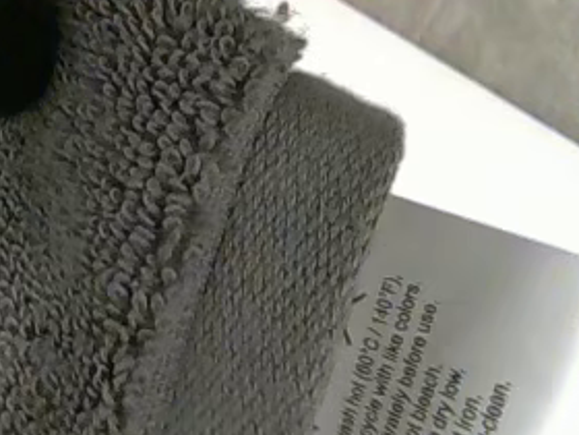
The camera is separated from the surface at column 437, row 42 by 63.1 centimeters.
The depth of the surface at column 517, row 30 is 59.8 centimeters.
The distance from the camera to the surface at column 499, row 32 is 60.6 centimeters.
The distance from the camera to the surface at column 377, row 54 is 58.6 centimeters.
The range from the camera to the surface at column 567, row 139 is 59.4 centimeters.
